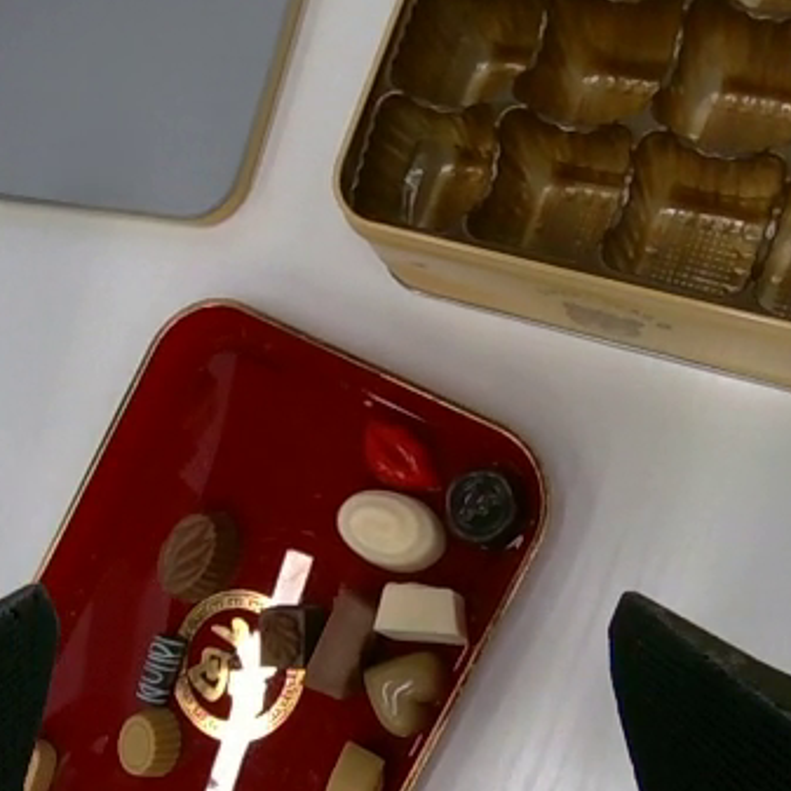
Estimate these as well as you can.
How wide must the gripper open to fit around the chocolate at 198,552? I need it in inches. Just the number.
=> 1.1
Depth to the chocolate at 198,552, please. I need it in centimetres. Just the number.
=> 33.7
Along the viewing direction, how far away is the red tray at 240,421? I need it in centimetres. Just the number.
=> 35.5
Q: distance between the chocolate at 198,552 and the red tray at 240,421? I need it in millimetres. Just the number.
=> 54
